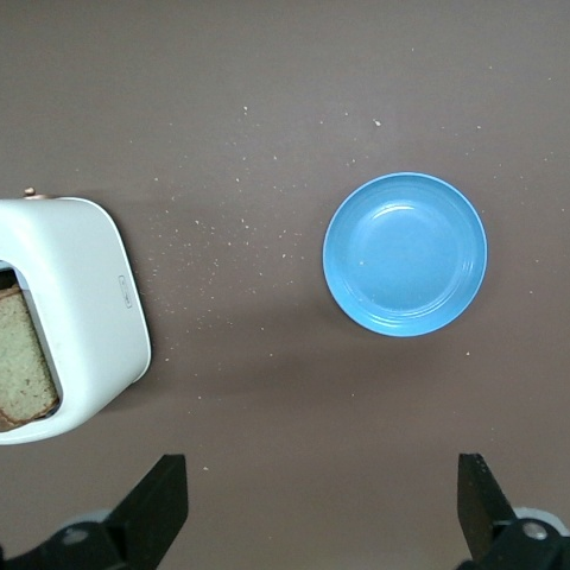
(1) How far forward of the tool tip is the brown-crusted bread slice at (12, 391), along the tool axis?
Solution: 19.9 centimetres along the approach axis.
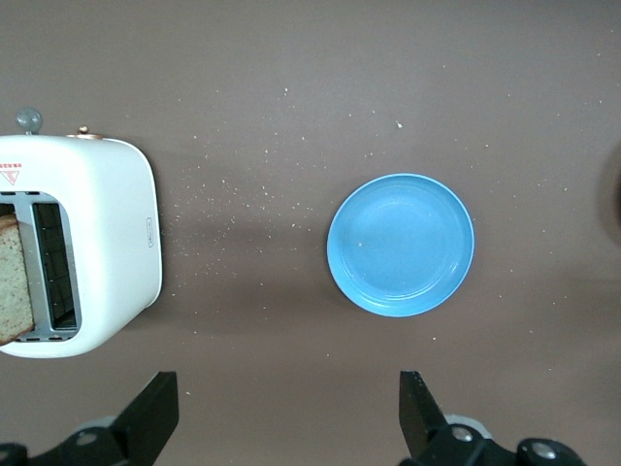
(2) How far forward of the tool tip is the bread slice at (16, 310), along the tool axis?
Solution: 18.3 centimetres along the approach axis.
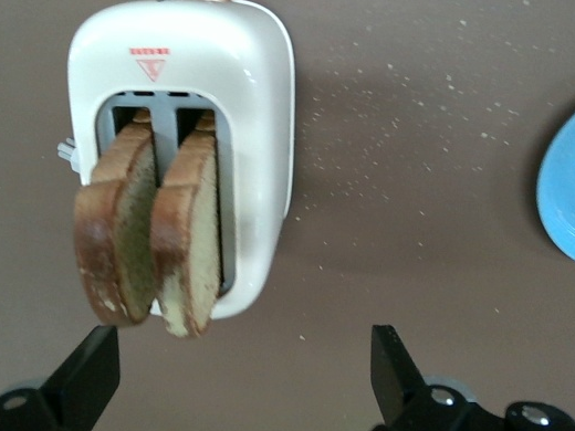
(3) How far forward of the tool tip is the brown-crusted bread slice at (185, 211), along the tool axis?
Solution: 4.9 centimetres along the approach axis.
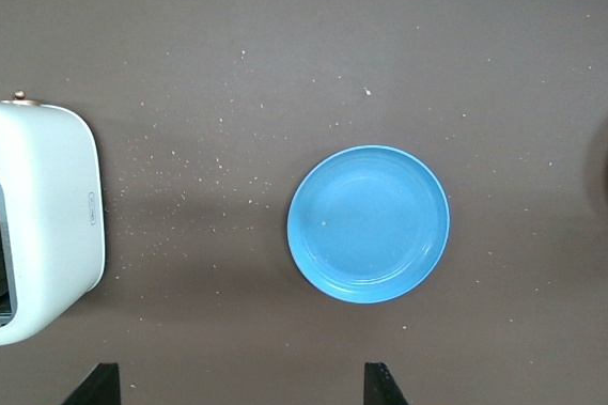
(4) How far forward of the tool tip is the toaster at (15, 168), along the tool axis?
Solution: 18.8 centimetres along the approach axis.
